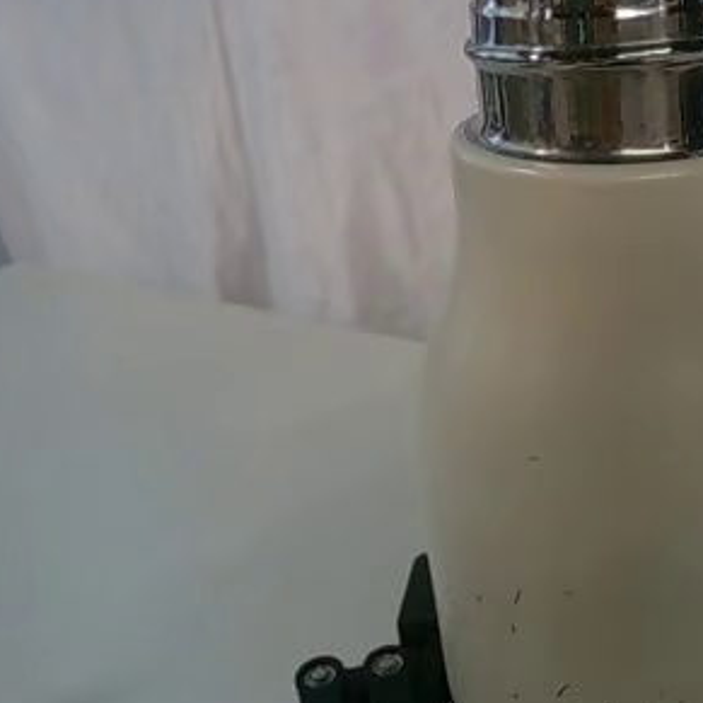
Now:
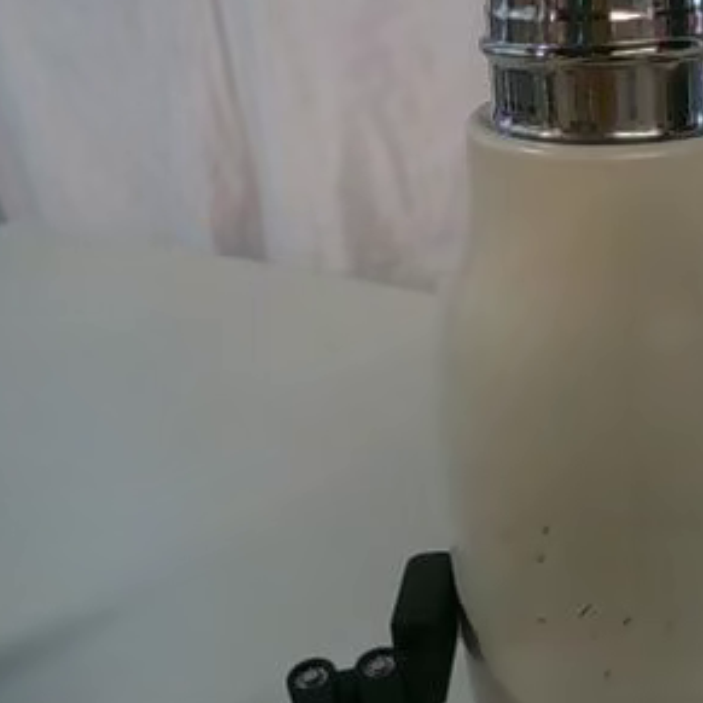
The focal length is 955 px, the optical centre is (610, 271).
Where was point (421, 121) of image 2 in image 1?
[430, 169]
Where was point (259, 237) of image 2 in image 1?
[264, 284]
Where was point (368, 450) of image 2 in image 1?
[374, 518]
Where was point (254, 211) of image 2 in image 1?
[259, 255]
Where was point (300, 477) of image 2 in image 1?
[304, 548]
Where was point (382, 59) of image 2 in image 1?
[391, 105]
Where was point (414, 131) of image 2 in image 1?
[423, 178]
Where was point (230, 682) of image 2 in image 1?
out of view
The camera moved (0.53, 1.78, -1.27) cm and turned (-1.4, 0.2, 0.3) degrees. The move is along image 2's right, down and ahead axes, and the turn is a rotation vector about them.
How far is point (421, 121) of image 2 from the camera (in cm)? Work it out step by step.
Match in image 1: (430, 169)
Lens distortion: small
Corrected for the turn = (430, 169) rotated by (1.4, -0.2, -0.3) degrees = (425, 146)
Shift in y = 146 − 121 = 25 px
Pixels from centre = 146 − 271 = -125 px
Depth = (focal length × move down − pixels from centre × move ahead) / shift = (955 × 1.78 − (-125) × (-1.27)) / 25 = (1699.9 − 158.75) / 25 = 1541.15 / 25 = 61.6 cm
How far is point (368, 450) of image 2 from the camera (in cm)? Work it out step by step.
Match in image 1: (374, 518)
Lens distortion: small
Corrected for the turn = (374, 518) rotated by (1.4, -0.2, -0.3) degrees = (373, 495)
Shift in y = 495 − 450 = 45 px
Pixels from centre = 495 − 271 = 224 px
Depth = (focal length × move down − pixels from centre × move ahead) / shift = (955 × 1.78 − 224 × (-1.27)) / 45 = (1699.9 − (-284.48)) / 45 = 1984.38 / 45 = 44.1 cm
